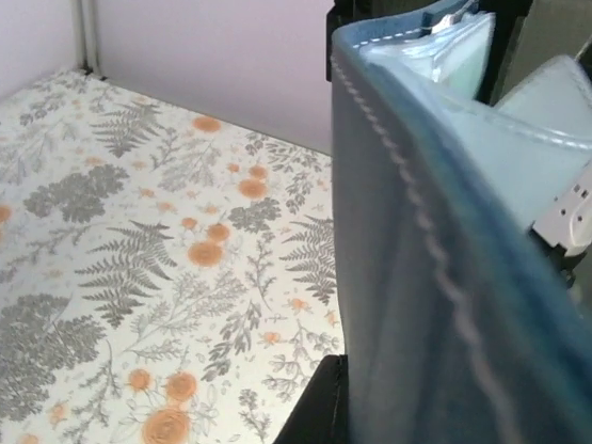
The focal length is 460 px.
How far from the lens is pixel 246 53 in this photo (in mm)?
806

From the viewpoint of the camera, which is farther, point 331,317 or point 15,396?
point 331,317

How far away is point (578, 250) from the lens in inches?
18.65

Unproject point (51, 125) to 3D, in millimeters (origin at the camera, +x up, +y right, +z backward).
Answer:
(141, -352, -716)

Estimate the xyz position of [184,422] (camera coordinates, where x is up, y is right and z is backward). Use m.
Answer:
(-0.183, -0.101, -0.440)

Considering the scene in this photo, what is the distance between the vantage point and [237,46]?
80.3cm

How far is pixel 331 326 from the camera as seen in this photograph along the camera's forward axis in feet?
1.782

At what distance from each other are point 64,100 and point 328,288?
518 mm

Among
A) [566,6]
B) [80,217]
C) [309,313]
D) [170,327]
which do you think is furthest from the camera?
[80,217]

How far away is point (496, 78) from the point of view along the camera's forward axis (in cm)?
13.8

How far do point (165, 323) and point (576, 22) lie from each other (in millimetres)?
476

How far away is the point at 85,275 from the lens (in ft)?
1.769

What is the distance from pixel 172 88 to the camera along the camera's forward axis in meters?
0.885

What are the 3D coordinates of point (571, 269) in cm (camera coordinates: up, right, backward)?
(-5.4, 31.3, -49.0)

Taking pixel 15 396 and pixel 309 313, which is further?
pixel 309 313

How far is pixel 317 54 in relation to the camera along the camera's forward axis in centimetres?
77.4

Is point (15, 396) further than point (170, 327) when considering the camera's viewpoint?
No

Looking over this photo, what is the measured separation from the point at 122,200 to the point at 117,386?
0.261m

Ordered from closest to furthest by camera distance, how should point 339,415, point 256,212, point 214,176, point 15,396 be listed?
1. point 339,415
2. point 15,396
3. point 256,212
4. point 214,176

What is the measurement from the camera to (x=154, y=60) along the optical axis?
860 mm

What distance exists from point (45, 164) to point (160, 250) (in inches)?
8.41

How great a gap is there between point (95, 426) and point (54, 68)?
63.3 centimetres

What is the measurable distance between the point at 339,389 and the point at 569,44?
11.3 centimetres
